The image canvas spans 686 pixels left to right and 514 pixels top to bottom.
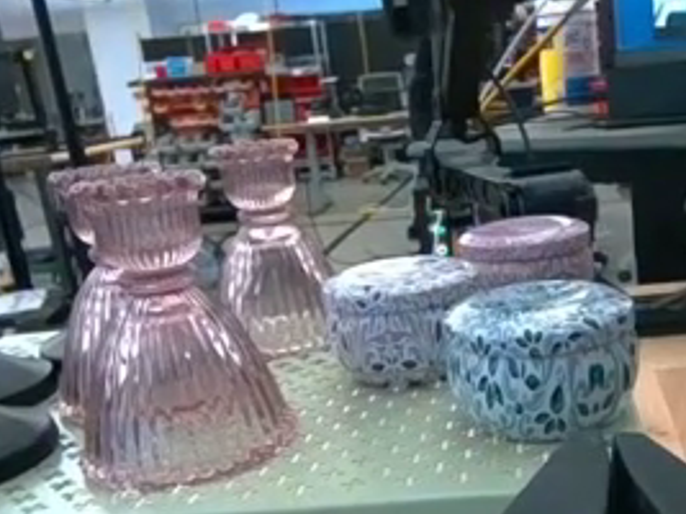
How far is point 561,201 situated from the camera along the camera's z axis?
28.76 inches

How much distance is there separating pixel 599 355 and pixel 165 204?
0.157 metres

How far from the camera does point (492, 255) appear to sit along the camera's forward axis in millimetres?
334

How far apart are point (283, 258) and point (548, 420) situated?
180 millimetres

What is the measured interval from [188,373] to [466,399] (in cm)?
8.8

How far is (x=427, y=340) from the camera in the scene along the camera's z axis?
0.992 ft

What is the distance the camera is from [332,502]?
0.777ft

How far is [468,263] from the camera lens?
33.0 centimetres

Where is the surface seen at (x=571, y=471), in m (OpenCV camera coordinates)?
(0.025, 0.023, 0.087)

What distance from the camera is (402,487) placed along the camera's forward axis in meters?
0.238

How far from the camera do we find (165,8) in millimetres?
4122

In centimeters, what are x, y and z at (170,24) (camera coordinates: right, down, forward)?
(-74.1, -104.6, 413.3)

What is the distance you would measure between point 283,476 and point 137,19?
415.4 centimetres

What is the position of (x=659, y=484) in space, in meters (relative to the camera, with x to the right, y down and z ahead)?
(0.033, 0.024, 0.081)

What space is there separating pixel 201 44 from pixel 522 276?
3833mm

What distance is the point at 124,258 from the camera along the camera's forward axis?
30.3cm

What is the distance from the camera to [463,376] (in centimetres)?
26.0
